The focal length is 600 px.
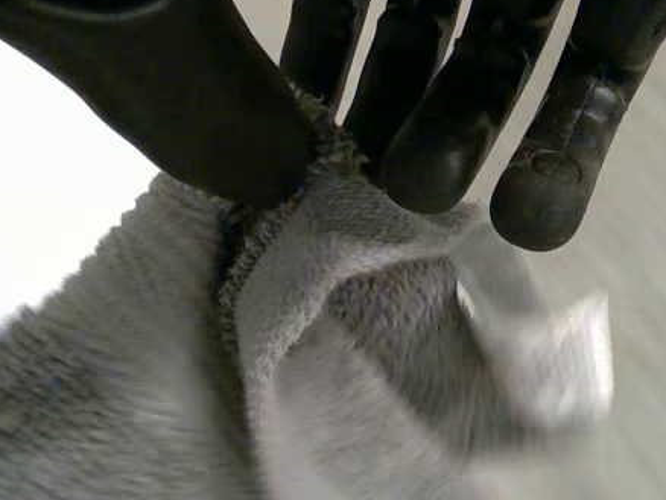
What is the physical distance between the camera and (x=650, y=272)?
50.2 cm

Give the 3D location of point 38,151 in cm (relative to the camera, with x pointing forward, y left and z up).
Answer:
(42.1, 20.5, 6.9)

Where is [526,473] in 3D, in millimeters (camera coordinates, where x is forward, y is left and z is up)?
(532, -174, -201)

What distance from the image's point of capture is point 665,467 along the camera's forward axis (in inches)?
19.20

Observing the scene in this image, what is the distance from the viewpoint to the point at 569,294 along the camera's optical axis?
1.728 ft

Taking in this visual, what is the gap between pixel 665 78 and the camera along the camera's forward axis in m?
0.51

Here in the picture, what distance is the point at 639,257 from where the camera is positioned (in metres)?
0.51

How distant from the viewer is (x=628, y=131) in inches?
20.35

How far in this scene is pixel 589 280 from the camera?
1.709 ft

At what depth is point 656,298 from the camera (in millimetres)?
498

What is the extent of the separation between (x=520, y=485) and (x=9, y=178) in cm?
48.1

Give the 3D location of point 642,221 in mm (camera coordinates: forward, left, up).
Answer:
(507, -266, 25)

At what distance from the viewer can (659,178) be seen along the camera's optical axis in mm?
504

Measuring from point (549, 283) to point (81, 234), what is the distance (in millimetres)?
390
